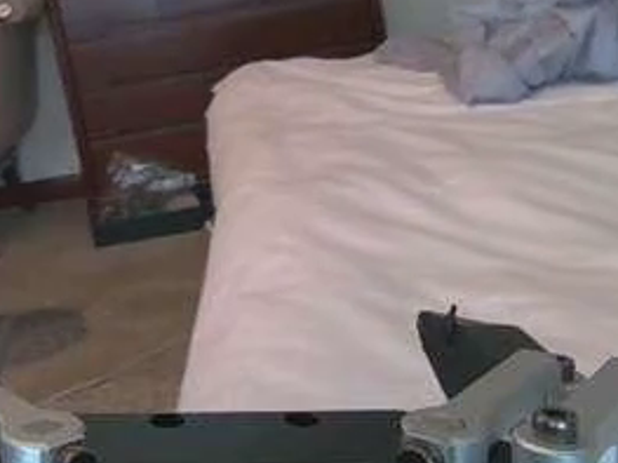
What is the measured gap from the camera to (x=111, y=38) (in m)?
3.116

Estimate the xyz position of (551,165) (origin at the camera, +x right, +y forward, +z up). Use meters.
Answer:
(0.212, 0.862, 0.061)

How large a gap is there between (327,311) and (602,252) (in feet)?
0.646

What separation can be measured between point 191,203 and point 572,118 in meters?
2.189

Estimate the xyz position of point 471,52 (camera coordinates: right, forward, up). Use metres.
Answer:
(0.213, 1.261, 0.240)

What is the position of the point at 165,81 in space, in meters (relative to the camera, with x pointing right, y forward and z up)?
(-0.500, 3.182, 0.525)

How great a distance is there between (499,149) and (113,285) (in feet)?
6.067

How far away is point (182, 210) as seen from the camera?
306.4cm

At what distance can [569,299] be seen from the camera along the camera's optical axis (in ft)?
1.976

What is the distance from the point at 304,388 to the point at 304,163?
52.1 cm

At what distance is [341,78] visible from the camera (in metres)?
1.582

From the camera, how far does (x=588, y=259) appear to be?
0.663 meters

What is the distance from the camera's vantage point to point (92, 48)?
3.116 metres

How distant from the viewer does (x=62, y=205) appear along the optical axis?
3.600 metres

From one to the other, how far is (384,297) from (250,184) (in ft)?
1.204

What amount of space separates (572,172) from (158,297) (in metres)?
1.768

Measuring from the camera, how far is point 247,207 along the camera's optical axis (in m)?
0.880

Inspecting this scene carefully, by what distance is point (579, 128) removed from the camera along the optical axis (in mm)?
981
